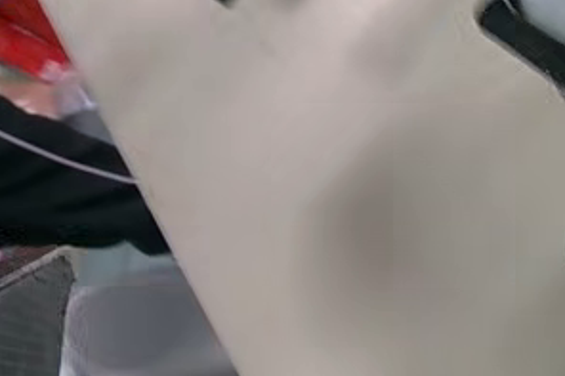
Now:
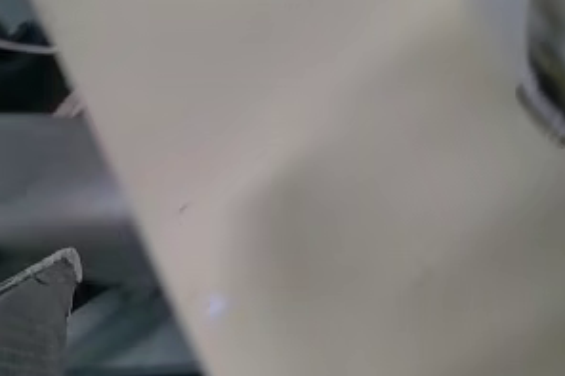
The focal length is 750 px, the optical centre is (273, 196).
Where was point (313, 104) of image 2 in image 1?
[432, 262]
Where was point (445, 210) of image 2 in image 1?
out of view
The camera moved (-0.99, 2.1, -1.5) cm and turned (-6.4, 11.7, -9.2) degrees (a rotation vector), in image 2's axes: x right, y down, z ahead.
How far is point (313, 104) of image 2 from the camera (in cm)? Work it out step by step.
Same point in image 1: (432, 262)
Lens distortion: small
Corrected for the turn = (432, 262) rotated by (6.4, -11.7, 9.2) degrees = (271, 189)
Shift in y = 189 - 104 = 85 px
Pixels from centre = 189 - 196 = -7 px
Depth = (focal length * move down - pixels from centre * move ahead) / shift = (750 * 2.1 - (-7) * (-1.5)) / 85 = (1575 - 10.5) / 85 = 1564.5 / 85 = 18.4 cm
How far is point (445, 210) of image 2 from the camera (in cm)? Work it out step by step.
Same point in image 1: out of view, so can't triangulate
Estimated depth: about 15.6 cm
